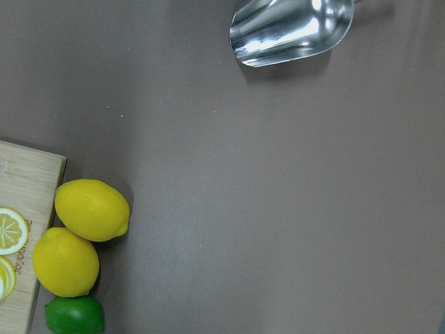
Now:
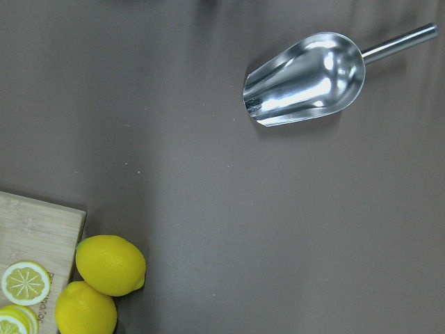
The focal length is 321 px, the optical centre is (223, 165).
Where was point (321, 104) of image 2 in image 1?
[309, 44]
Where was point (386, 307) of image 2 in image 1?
[375, 258]
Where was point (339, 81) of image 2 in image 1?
[327, 21]
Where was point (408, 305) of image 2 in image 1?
[396, 256]
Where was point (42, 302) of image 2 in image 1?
[20, 251]
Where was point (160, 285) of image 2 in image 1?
[144, 235]
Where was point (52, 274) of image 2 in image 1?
[30, 221]
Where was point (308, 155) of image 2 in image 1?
[296, 101]
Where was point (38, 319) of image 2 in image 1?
[15, 270]
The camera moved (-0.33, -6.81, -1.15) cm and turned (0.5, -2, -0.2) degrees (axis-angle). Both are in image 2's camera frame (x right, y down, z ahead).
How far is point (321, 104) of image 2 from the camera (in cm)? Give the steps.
Match in image 1: (309, 44)
Lens distortion: small
With the camera's turn undone = (309, 44) rotated by (-0.5, 2, 0.2) degrees = (321, 46)
Shift in y = 46 − 104 = -58 px
Pixels from centre = 46 − 165 = -119 px
Depth = (focal length × move down − pixels from centre × move ahead) ÷ shift = (321 × (-6.81) − (-119) × (-1.15)) ÷ (-58) = (-2186.01 − 136.85) ÷ (-58) = -2322.86 ÷ (-58) = 40.0 cm
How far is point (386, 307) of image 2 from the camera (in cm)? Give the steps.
Match in image 1: (375, 258)
Lens distortion: small
With the camera's turn undone = (375, 258) rotated by (-0.5, 2, 0.2) degrees = (389, 263)
Shift in y = 263 − 307 = -44 px
Pixels from centre = 263 − 165 = 98 px
Depth = (focal length × move down − pixels from centre × move ahead) ÷ shift = (321 × (-6.81) − 98 × (-1.15)) ÷ (-44) = (-2186.01 − (-112.7)) ÷ (-44) = -2073.31 ÷ (-44) = 47.1 cm
